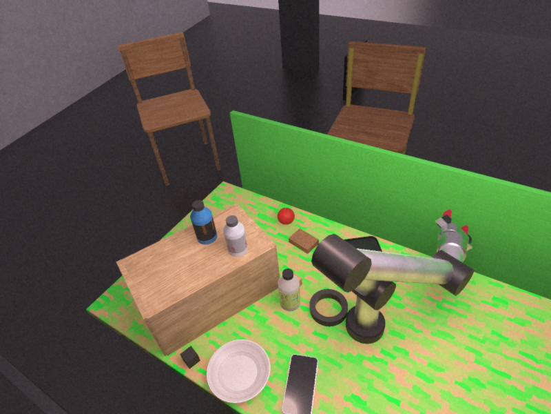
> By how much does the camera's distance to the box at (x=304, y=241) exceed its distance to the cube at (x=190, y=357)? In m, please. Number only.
0.28
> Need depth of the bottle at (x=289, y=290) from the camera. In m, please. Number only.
1.05
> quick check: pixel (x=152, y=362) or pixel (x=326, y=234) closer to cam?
pixel (x=326, y=234)
